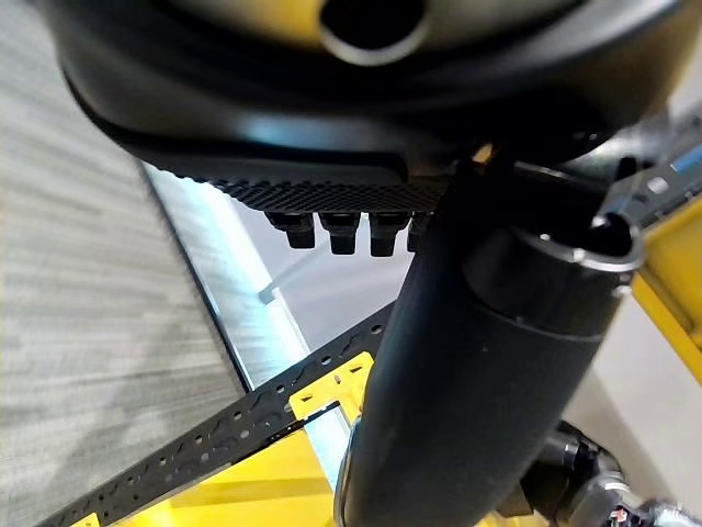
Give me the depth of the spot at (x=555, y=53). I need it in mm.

39 millimeters

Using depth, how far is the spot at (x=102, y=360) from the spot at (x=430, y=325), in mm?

857 millimeters

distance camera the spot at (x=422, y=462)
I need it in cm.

6.9 centimeters

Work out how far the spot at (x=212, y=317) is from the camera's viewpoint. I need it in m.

1.040 meters

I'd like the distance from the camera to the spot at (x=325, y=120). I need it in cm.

4.8 centimeters

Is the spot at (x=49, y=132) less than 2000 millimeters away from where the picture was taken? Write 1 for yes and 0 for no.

1

